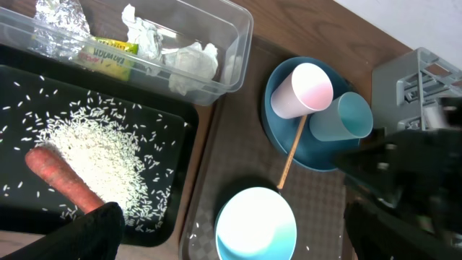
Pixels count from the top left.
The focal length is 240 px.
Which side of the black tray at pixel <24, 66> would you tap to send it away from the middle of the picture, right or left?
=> right
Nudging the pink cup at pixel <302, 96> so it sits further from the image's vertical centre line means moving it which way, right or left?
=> right
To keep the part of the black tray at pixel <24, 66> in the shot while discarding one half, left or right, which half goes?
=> right
